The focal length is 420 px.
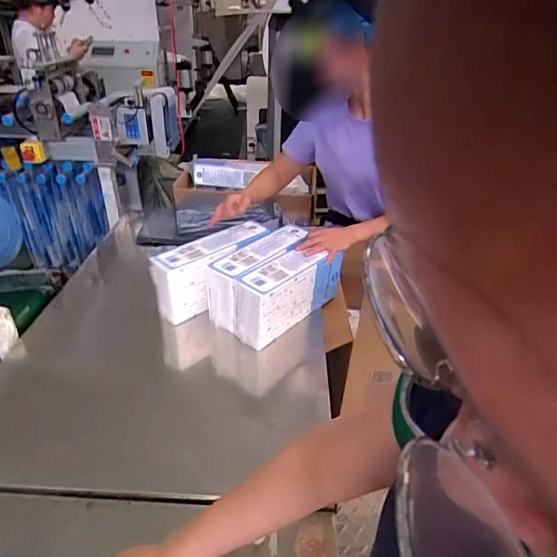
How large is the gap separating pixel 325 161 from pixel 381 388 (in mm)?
618

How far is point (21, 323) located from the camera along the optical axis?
3.335 feet

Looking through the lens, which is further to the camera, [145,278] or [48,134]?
[145,278]

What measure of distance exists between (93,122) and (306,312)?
3.437ft

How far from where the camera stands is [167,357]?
3.730 feet

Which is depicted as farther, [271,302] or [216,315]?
[216,315]

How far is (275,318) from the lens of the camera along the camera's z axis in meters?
0.947

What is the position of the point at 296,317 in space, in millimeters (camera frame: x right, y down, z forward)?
(43, 94, 1022)

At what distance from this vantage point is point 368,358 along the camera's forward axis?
100.8cm

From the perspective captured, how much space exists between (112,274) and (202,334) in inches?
39.81

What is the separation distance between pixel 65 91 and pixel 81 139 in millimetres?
167

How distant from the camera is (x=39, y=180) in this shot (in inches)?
63.17

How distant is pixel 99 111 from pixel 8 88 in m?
0.290

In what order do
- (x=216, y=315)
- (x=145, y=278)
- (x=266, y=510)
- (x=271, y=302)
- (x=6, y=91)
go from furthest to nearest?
(x=145, y=278), (x=6, y=91), (x=216, y=315), (x=271, y=302), (x=266, y=510)

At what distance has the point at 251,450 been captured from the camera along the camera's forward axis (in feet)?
2.480

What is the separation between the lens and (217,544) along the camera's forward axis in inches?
19.01

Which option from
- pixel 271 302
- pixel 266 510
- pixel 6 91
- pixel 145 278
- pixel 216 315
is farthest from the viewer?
pixel 145 278

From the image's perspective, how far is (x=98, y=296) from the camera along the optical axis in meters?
2.002

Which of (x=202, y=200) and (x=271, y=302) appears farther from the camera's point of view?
(x=202, y=200)

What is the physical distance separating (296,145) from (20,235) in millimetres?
1306

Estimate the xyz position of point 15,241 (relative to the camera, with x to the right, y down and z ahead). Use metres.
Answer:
(-1.118, -0.156, 1.792)

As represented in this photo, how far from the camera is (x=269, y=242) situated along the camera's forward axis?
107.9 centimetres

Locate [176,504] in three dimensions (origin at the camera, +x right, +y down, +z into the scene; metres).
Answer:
(-0.165, 0.367, 0.682)
